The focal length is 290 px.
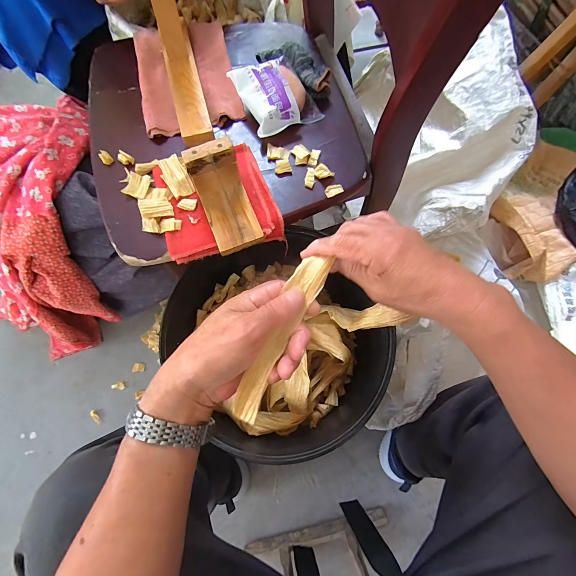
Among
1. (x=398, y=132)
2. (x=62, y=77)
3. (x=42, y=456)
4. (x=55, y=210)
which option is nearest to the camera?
(x=398, y=132)

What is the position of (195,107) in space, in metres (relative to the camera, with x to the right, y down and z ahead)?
(-0.139, -0.271, 0.439)

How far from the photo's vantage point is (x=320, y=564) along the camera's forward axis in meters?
0.60

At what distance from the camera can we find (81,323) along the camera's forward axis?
775 millimetres

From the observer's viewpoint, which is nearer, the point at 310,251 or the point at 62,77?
the point at 310,251

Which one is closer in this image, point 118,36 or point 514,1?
point 118,36

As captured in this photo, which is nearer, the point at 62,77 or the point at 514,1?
the point at 62,77

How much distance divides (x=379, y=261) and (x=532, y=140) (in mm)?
688

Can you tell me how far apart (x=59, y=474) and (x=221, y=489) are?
13.30 inches

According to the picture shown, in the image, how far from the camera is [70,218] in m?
0.55

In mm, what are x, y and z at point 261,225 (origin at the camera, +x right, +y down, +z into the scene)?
(-36, -85, 398)

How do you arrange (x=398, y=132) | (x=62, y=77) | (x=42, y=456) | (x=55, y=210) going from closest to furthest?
(x=398, y=132) → (x=55, y=210) → (x=62, y=77) → (x=42, y=456)

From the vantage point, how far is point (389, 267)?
0.792 ft

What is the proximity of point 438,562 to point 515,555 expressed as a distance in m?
0.08

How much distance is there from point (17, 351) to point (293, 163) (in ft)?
2.90

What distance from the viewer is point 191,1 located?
63.0 cm

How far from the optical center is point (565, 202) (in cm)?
71.8

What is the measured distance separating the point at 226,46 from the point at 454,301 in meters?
0.57

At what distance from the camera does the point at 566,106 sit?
2.782 ft

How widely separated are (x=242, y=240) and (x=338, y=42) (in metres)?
0.57

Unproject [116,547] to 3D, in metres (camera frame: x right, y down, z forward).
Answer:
(-0.115, 0.174, 0.196)

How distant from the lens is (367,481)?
686 mm

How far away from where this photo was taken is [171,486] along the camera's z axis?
224 mm
